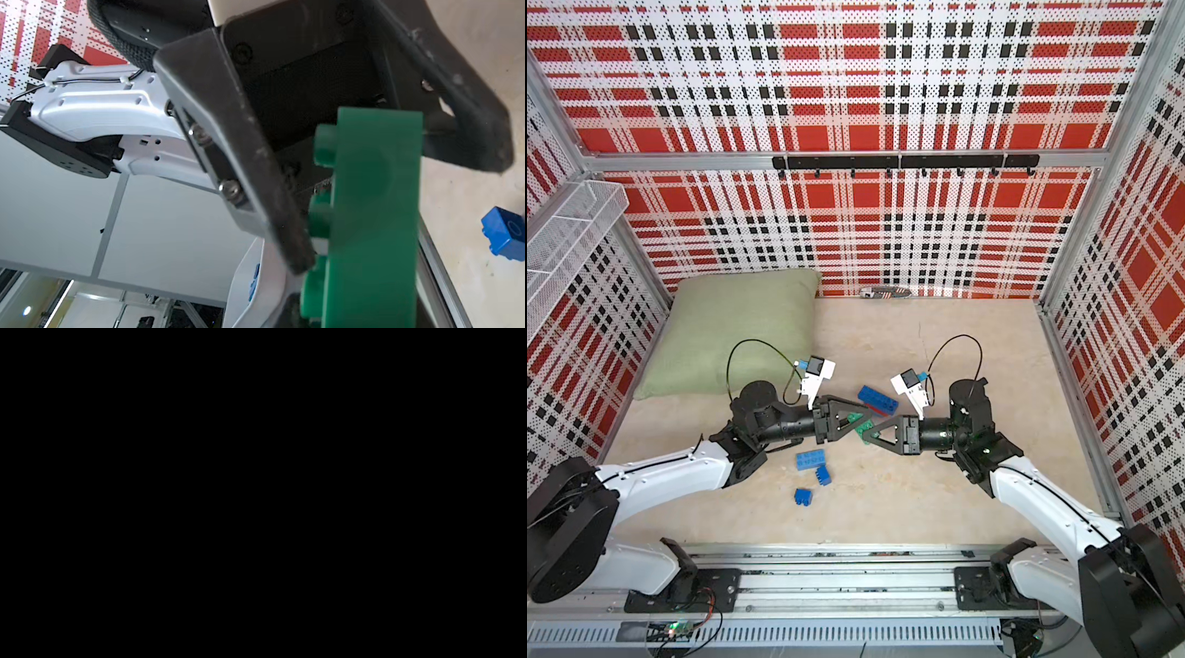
pixel (x=347, y=3) depth from viewpoint:
5.1 inches.
camera range to pixel (x=68, y=162):
17.3 inches.
farther from lens, pixel (x=63, y=266) or the green lego brick at (x=365, y=246):
Pixel (x=63, y=266).
range to pixel (x=286, y=62):
5.3 inches.
range offset pixel (x=54, y=21) behind pixel (x=414, y=222):
25.2 inches.
pixel (x=201, y=36) depth estimate:
4.9 inches.
